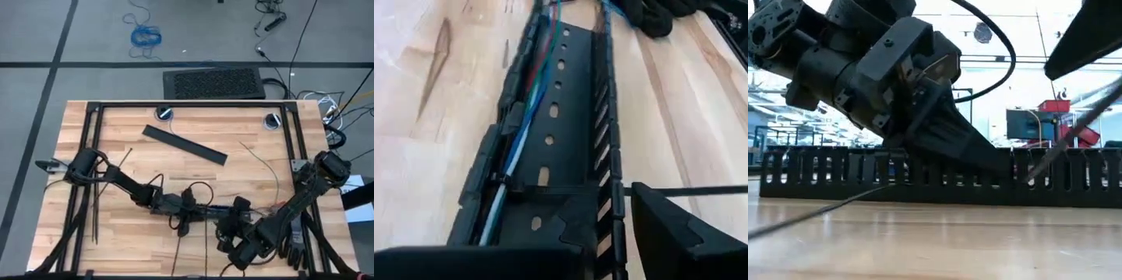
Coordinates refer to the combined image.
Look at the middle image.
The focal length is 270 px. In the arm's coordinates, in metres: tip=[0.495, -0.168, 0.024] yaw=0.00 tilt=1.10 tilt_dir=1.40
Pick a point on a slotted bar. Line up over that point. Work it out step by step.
Slotted bar: at (562, 155)
Going straight down, the gripper lands at: (599, 219)
Gap right in the picture ≈ -0.021 m
Gap up in the picture ≈ 0.030 m
Picture right, in the arm's axes = (cos(yaw), sin(yaw)) = (cos(0.00), sin(0.00)) = (1.000, 0.000)
Picture up, in the arm's axes = (-sin(yaw), cos(yaw)) = (0.000, 1.000)
Move = gap right × picture right + gap up × picture up = -0.021 × (1.000, 0.000) + 0.030 × (0.000, 1.000) = (-0.021, 0.030) m
Goal = tip + move = (0.495, -0.168) + (-0.021, 0.030) = (0.474, -0.138) m
Distance to move = √((-0.021)² + 0.030²) = 0.037 m
Lined up before the move (within 0.02 m)? 0.037 ≥ 0.02, so no
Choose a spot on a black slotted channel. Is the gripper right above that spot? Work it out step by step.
Black slotted channel: at (566, 140)
Going straight down, the gripper lands at: (599, 219)
Gap right in the picture ≈ -0.020 m
Gap up in the picture ≈ 0.041 m
Picture right, in the arm's axes = (cos(yaw), sin(yaw)) = (cos(0.00), sin(0.00)) = (1.000, 0.000)
Picture up, in the arm's axes = (-sin(yaw), cos(yaw)) = (0.000, 1.000)
Move = gap right × picture right + gap up × picture up = -0.020 × (1.000, 0.000) + 0.041 × (0.000, 1.000) = (-0.020, 0.041) m
Goal = tip + move = (0.495, -0.168) + (-0.020, 0.041) = (0.475, -0.127) m
Distance to move = √((-0.020)² + 0.041²) = 0.046 m
Lined up (within 0.02 m)? 0.046 ≥ 0.02, so no
